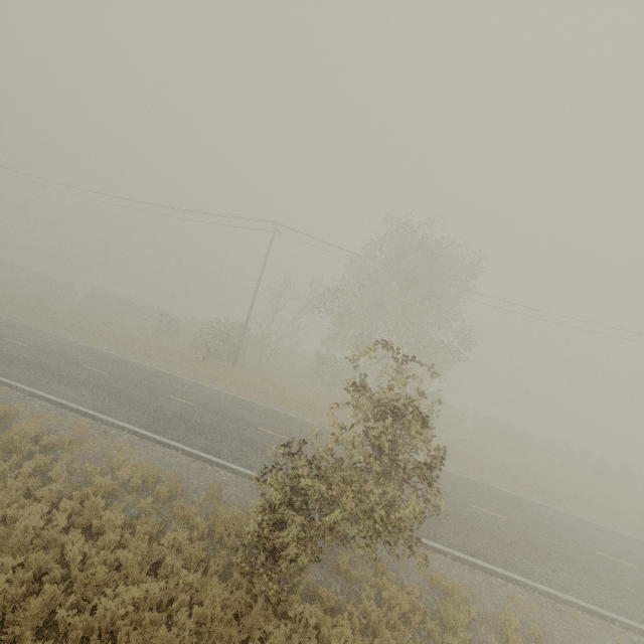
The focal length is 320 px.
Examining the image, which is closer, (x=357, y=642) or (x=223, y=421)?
(x=357, y=642)

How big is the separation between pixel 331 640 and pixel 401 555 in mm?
2503

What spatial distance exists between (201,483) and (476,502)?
11.8 meters

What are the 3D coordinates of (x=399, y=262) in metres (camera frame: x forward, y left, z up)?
(20.59, -4.99, 3.83)

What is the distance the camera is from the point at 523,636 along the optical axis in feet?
27.2

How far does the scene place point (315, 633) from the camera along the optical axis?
6.47 m

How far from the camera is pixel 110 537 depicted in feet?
24.6

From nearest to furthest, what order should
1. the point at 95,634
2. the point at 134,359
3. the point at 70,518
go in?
the point at 95,634, the point at 70,518, the point at 134,359

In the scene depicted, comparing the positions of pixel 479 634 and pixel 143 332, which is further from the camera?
pixel 143 332

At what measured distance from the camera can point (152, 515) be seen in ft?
27.2

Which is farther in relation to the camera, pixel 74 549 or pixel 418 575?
pixel 418 575

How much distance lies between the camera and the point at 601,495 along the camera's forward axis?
2069 centimetres

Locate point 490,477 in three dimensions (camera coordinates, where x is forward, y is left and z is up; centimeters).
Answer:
(1875, -981, -905)

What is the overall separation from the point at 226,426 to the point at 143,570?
7587 mm

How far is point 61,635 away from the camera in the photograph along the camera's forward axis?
5605 millimetres

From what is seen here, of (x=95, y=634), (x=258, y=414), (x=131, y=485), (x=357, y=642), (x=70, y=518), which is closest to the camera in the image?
(x=95, y=634)

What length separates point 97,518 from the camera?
26.4 feet

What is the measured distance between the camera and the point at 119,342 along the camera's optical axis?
2325cm

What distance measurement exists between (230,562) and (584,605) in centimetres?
1084
